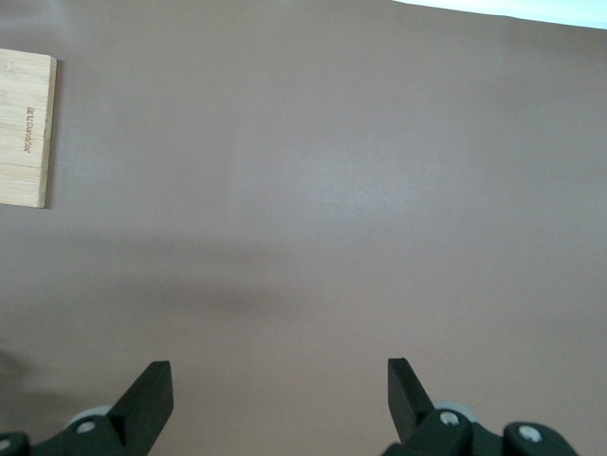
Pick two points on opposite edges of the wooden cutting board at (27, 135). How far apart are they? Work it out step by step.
Real size ≈ 23.4 cm
Edge pixels: (27, 53), (27, 205)
Size in the image = 205 - 53 = 152 px
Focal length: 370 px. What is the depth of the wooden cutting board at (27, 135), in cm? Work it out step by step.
Distance from the camera = focal length * real size / size in the image = 370 * 23.4 / 152 = 57.0 cm
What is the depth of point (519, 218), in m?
0.62
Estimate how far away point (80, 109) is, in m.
0.59
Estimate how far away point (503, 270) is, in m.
0.62
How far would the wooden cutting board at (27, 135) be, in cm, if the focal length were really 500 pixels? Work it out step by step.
Distance from the camera = focal length * real size / size in the image = 500 * 23.4 / 152 = 77.0 cm
